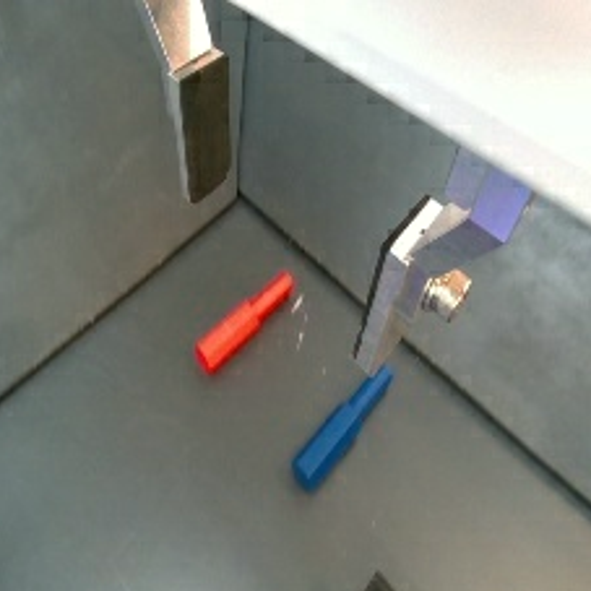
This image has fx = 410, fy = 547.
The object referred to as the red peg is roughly 10.2 centimetres long.
